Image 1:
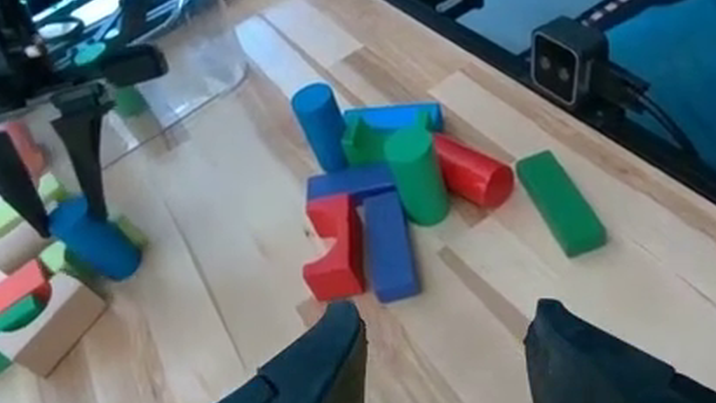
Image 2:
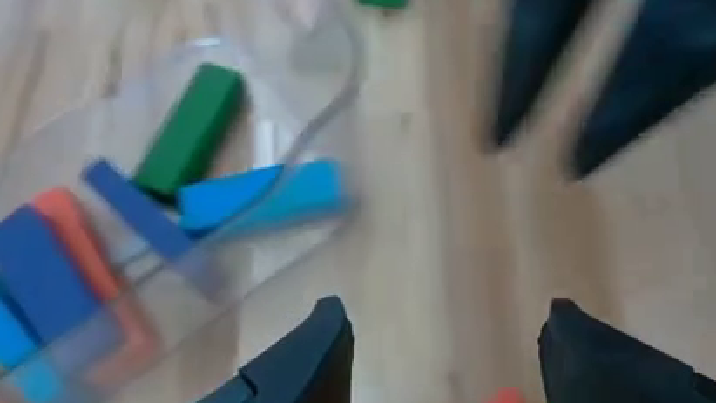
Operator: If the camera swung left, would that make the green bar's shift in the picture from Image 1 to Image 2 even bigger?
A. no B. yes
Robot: A. no
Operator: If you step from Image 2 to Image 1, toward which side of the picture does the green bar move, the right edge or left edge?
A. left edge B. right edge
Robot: B. right edge
